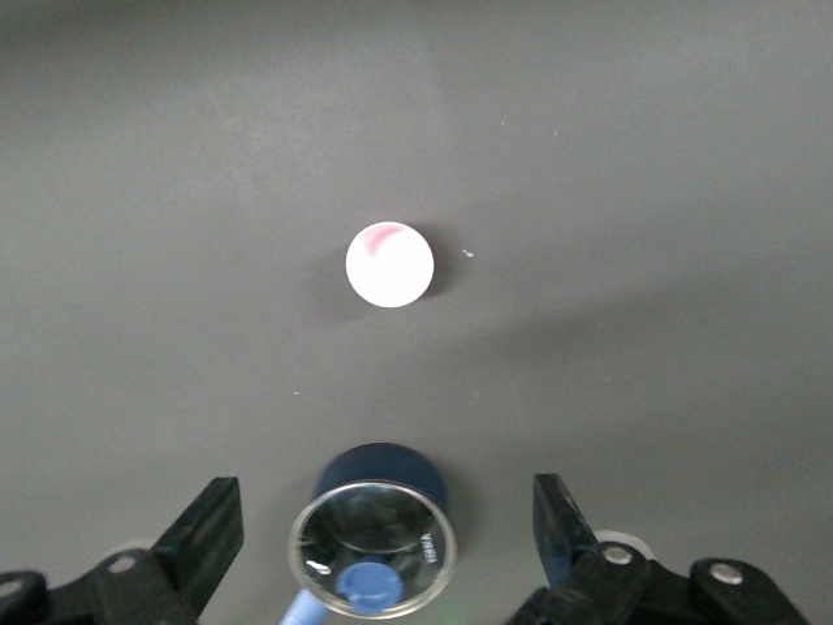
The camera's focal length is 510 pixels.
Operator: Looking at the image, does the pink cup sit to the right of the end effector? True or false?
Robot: False
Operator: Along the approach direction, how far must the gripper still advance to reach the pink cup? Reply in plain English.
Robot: The pink cup lies ahead of the gripper tips, along the gripper axis, by 29.3 centimeters.
